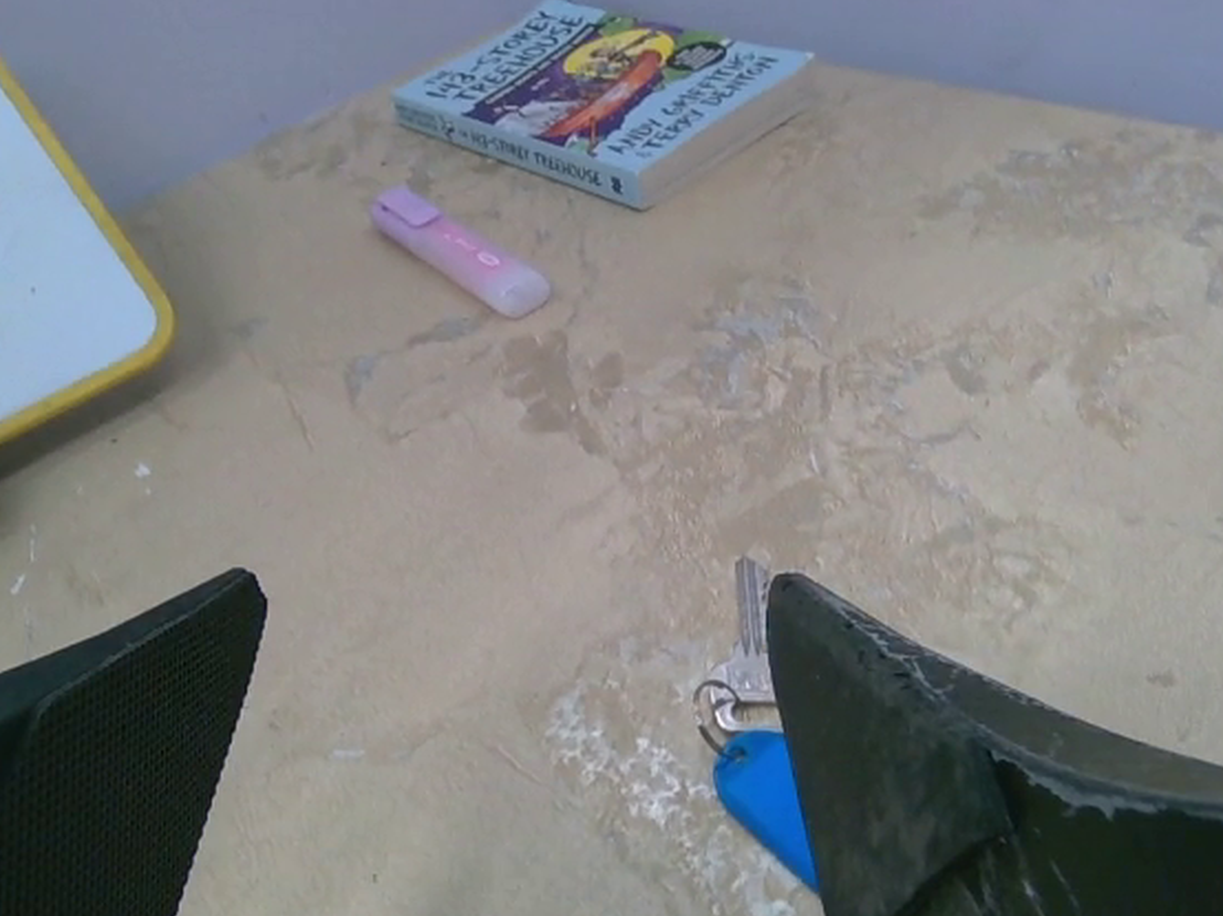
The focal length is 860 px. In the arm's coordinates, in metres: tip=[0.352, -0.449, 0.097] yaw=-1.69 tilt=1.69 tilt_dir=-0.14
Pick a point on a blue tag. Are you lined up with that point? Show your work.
Blue tag: at (753, 773)
Going straight down, the gripper lands at: (582, 805)
Offset right in the image ≈ 0.040 m
Offset up in the image ≈ 0.002 m
Image right, in the arm's axes = (cos(yaw), sin(yaw)) = (cos(-1.69), sin(-1.69)) = (-0.119, -0.993)
Image up, in the arm's axes = (-sin(yaw), cos(yaw)) = (0.993, -0.119)
Move = offset right × image right + offset up × image up = 0.040 × (-0.119, -0.993) + 0.002 × (0.993, -0.119) = (-0.003, -0.040) m
New position = tip + move = (0.352, -0.449) + (-0.003, -0.040) = (0.349, -0.489) m
Length of the move = √((-0.003)² + (-0.040)²) = 0.040 m
Lined up (within 0.02 m)? 0.040 ≥ 0.02, so no
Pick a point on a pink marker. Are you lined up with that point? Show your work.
Pink marker: at (473, 263)
Going straight down, the gripper lands at: (582, 805)
Offset right in the image ≈ -0.035 m
Offset up in the image ≈ 0.219 m
Image right, in the arm's axes = (cos(yaw), sin(yaw)) = (cos(-1.69), sin(-1.69)) = (-0.119, -0.993)
Image up, in the arm's axes = (-sin(yaw), cos(yaw)) = (0.993, -0.119)
Move = offset right × image right + offset up × image up = -0.035 × (-0.119, -0.993) + 0.219 × (0.993, -0.119) = (0.222, 0.009) m
New position = tip + move = (0.352, -0.449) + (0.222, 0.009) = (0.574, -0.440) m
Length of the move = √(0.222² + 0.009²) = 0.222 m
Lined up (within 0.02 m)? 0.222 ≥ 0.02, so no
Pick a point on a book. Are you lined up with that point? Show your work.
Book: at (610, 104)
Going straight down, the gripper lands at: (582, 805)
Offset right in the image ≈ 0.029 m
Offset up in the image ≈ 0.344 m
Image right, in the arm's axes = (cos(yaw), sin(yaw)) = (cos(-1.69), sin(-1.69)) = (-0.119, -0.993)
Image up, in the arm's axes = (-sin(yaw), cos(yaw)) = (0.993, -0.119)
Move = offset right × image right + offset up × image up = 0.029 × (-0.119, -0.993) + 0.344 × (0.993, -0.119) = (0.338, -0.070) m
New position = tip + move = (0.352, -0.449) + (0.338, -0.070) = (0.690, -0.519) m
Length of the move = √(0.338² + (-0.070)²) = 0.345 m
Lined up (within 0.02 m)? 0.345 ≥ 0.02, so no
